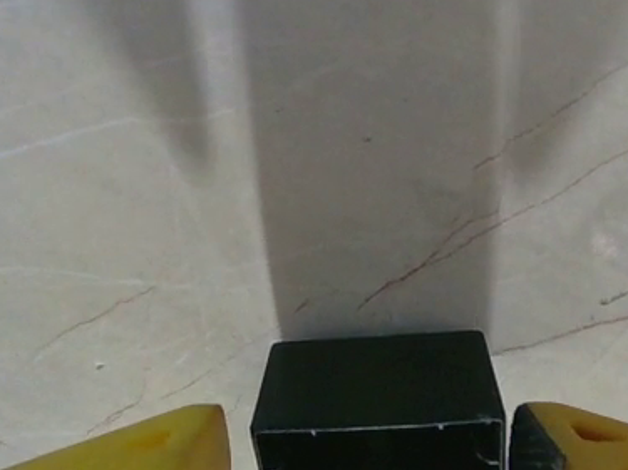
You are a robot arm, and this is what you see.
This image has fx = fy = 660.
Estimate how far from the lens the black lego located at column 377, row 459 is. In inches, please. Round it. 3in.
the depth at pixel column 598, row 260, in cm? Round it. 10cm.
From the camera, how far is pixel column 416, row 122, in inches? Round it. 4in.
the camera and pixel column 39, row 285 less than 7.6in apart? Yes.
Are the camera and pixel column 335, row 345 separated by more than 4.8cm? Yes.
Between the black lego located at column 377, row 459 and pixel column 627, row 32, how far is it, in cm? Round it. 6cm.
